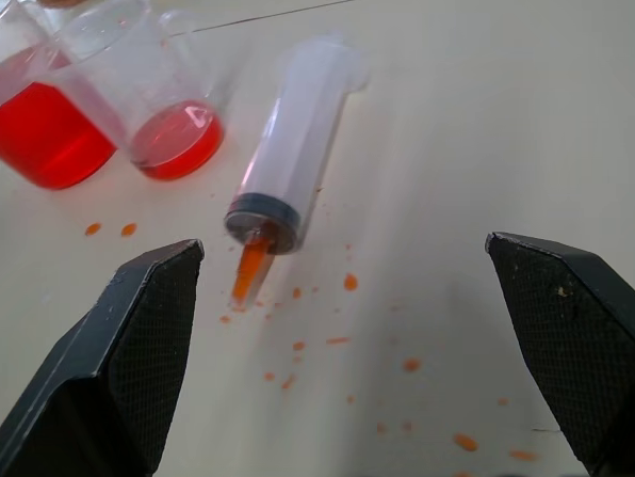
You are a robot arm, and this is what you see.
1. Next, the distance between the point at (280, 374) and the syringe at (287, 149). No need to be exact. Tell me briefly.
Roughly 110mm.
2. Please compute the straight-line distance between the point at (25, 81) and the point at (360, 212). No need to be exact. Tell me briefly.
approx 239mm
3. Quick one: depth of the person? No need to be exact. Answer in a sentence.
No person in view, so I can't say.
